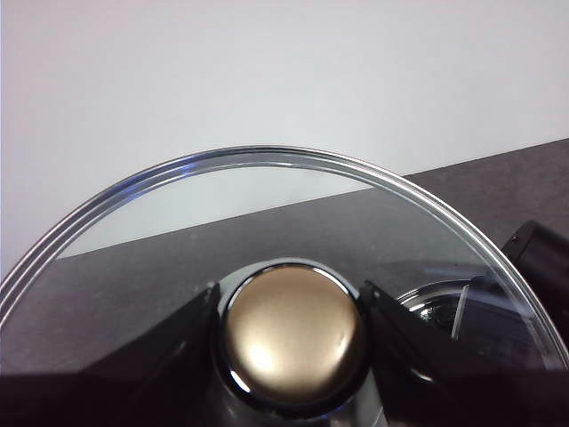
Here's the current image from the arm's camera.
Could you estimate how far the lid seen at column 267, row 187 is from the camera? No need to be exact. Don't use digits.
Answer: eighty-six centimetres
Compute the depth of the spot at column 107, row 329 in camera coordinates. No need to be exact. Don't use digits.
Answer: sixty-seven centimetres
